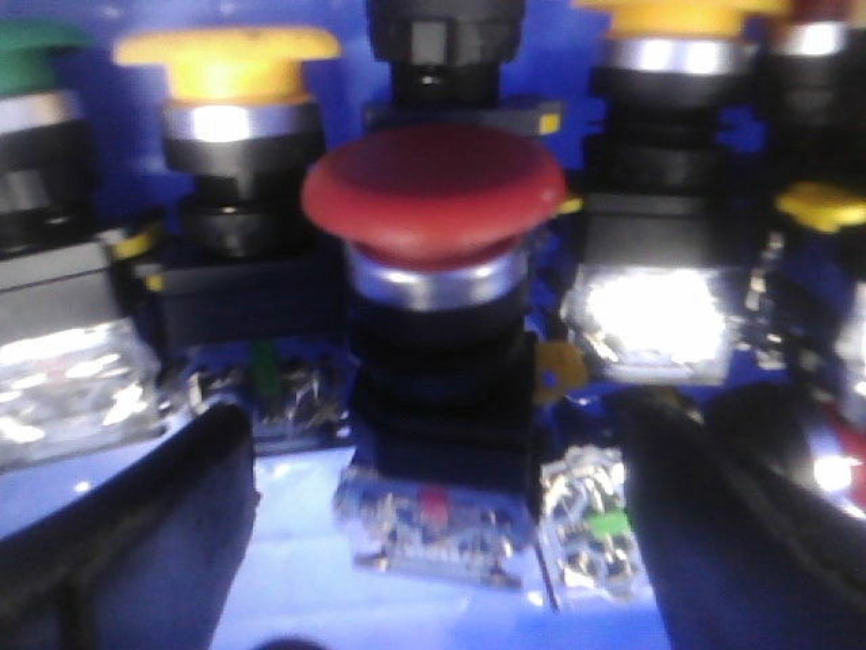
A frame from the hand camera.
<question>How wide is the red button at 430,195 from the gripper's point of view?</question>
<answer>Approx. 3.5 cm.</answer>
